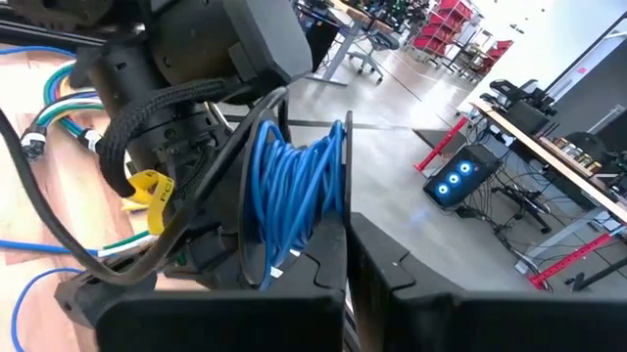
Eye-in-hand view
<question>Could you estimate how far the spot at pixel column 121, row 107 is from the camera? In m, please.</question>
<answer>0.18</answer>
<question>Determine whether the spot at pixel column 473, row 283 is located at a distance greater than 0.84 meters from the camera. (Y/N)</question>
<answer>Y</answer>
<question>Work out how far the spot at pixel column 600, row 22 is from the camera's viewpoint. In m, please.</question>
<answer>3.71</answer>
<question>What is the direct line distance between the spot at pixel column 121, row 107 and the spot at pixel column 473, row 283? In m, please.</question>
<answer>2.31</answer>
